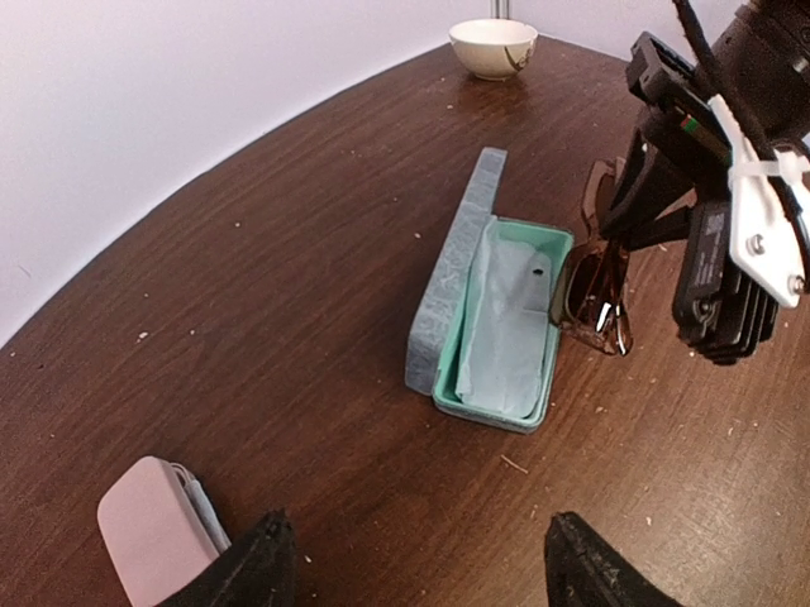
(1) To aim straight at the pink case at pixel [153, 531], how far up or down in the gripper's own frame should the gripper travel?
A. 102 mm down
B. 102 mm up
Solution: A. 102 mm down
(2) Move the end effector until it points at the teal case at pixel [549, 240] — how far in each direction, sideways and vertical?
A. 99 mm left; 11 mm up
B. 99 mm right; 11 mm up
Solution: B. 99 mm right; 11 mm up
(3) The pink case at pixel [153, 531], left of the hand or right of it?
A. left
B. right
Solution: A. left
(4) How far ahead along the tool axis is the pink case at pixel [153, 531] from the TCP?
A. 13 mm
B. 57 mm
C. 119 mm
D. 27 mm
Solution: B. 57 mm
(5) Still short of the teal case at pixel [549, 240] after the jaws advance 400 mm straight ahead?
A. Yes
B. No
Solution: B. No
